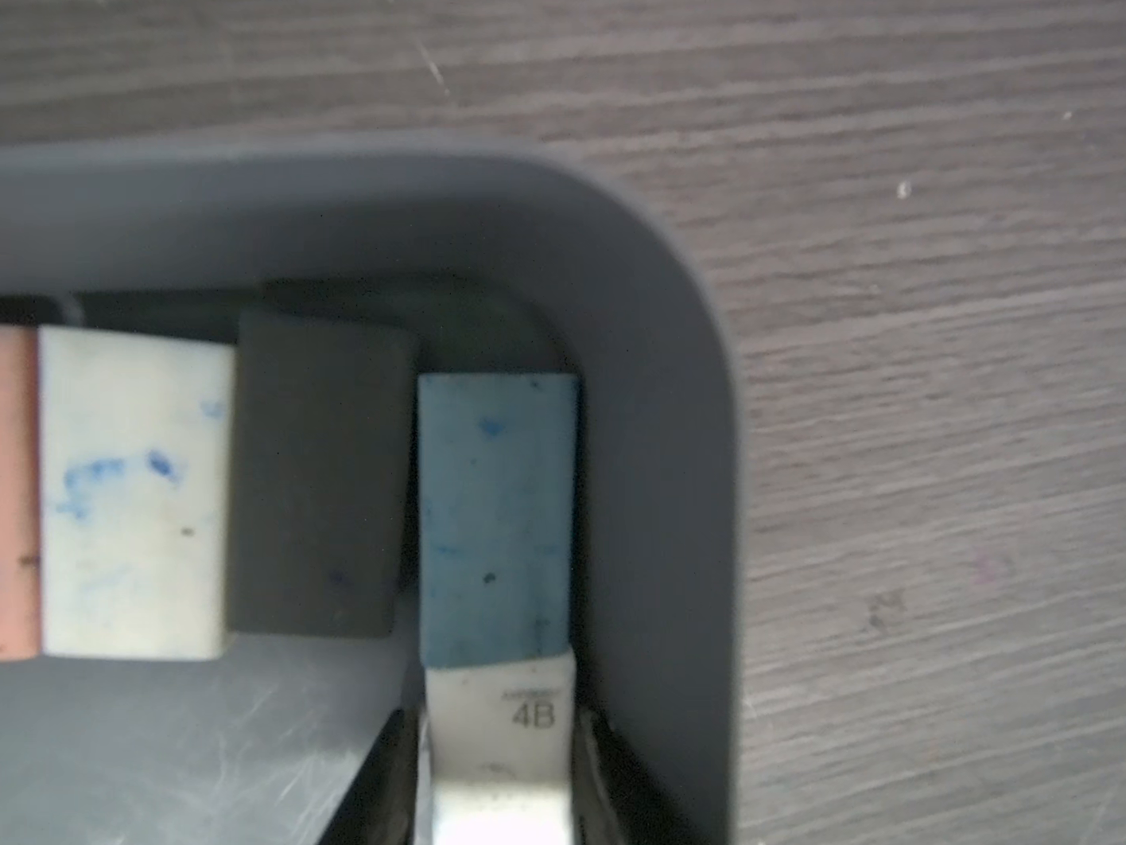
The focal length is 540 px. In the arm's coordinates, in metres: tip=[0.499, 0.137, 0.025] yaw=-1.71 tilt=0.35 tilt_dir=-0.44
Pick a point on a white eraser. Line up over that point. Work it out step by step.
White eraser: at (501, 741)
Where the gripper would land: (514, 731)
Offset right in the image ~ -0.002 m
Offset up in the image ~ 0.003 m
Image right, in the arm's axes = (cos(yaw), sin(yaw)) = (cos(-1.71), sin(-1.71)) = (-0.139, -0.990)
Image up, in the arm's axes = (-sin(yaw), cos(yaw)) = (0.990, -0.139)
Move = offset right * image right + offset up * image up = -0.002 * (-0.139, -0.990) + 0.003 * (0.990, -0.139) = (0.003, 0.002) m
New position = tip + move = (0.499, 0.137) + (0.003, 0.002) = (0.502, 0.139) m
Distance to move = sqrt(0.003**2 + 0.002**2) = 0.004 m
Lined up before the move (within 0.02 m)? 0.004 < 0.02, so yes
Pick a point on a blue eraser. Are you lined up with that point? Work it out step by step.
Blue eraser: at (496, 516)
Where the gripper would land: (514, 731)
Offset right in the image ~ -0.003 m
Offset up in the image ~ 0.037 m
Image right, in the arm's axes = (cos(yaw), sin(yaw)) = (cos(-1.71), sin(-1.71)) = (-0.139, -0.990)
Image up, in the arm's axes = (-sin(yaw), cos(yaw)) = (0.990, -0.139)
Move = offset right * image right + offset up * image up = -0.003 * (-0.139, -0.990) + 0.037 * (0.990, -0.139) = (0.037, -0.002) m
New position = tip + move = (0.499, 0.137) + (0.037, -0.002) = (0.536, 0.135) m
Distance to move = sqrt(0.037**2 + (-0.002)**2) = 0.037 m
Lined up (within 0.02 m)? 0.037 >= 0.02, so no
